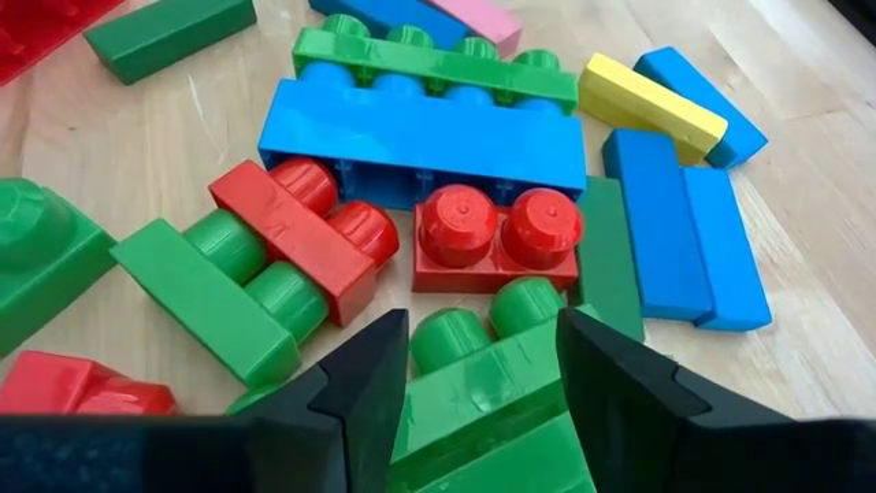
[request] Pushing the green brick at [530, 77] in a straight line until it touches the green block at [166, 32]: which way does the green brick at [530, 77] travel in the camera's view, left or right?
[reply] left
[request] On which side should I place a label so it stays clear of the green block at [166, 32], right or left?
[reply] right
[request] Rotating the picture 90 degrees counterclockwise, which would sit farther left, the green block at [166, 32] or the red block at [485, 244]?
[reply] the green block
